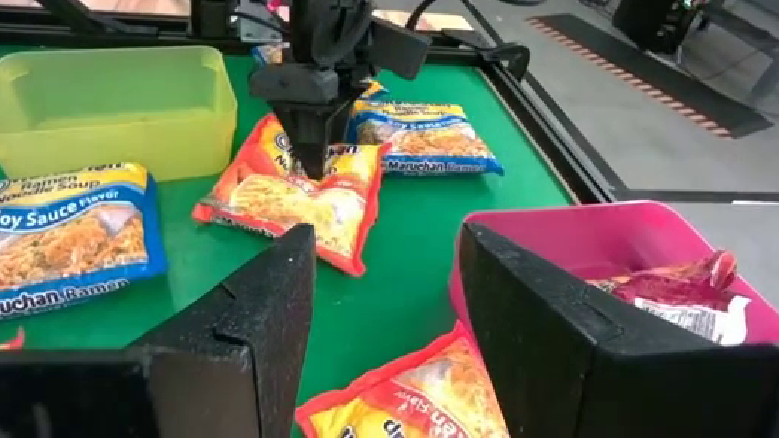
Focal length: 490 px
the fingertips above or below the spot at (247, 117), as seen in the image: below
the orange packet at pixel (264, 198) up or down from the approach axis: down
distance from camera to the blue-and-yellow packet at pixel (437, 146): 45.9 centimetres
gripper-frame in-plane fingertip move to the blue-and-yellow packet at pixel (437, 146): right 6.8 centimetres and down 8.9 centimetres
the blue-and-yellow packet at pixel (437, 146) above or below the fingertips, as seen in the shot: above
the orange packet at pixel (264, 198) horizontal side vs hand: left
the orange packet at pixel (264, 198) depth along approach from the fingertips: 24.1 centimetres
